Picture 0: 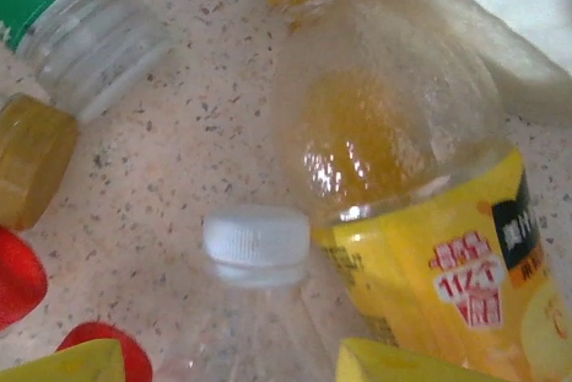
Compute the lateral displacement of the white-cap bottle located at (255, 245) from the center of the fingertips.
0.3 inches to the right
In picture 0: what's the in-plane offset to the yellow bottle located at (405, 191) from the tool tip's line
1.8 inches to the right / 0.7 inches up
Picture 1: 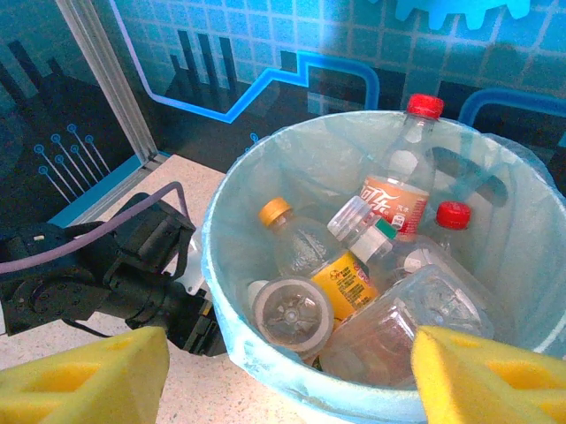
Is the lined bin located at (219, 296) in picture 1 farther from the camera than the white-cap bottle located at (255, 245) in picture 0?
yes
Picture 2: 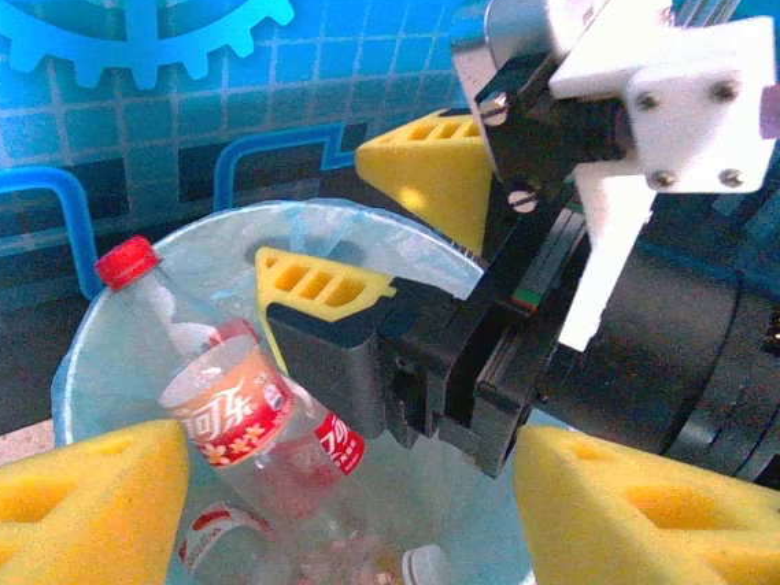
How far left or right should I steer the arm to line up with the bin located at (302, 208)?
1.3 inches to the left
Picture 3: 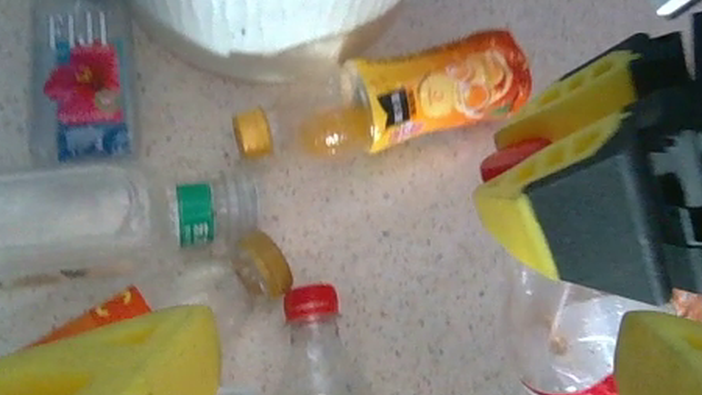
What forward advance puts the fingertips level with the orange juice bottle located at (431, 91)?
11.6 inches
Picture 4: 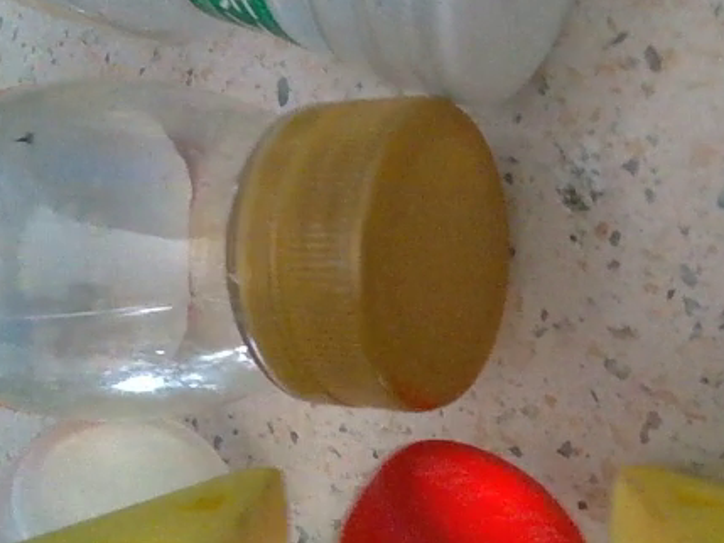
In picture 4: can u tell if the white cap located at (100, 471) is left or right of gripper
left
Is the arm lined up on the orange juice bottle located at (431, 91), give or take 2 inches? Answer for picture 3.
no
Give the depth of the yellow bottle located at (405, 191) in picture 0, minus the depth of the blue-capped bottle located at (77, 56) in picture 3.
-9.0 inches
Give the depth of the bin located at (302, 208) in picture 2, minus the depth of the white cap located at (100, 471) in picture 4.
10.1 inches
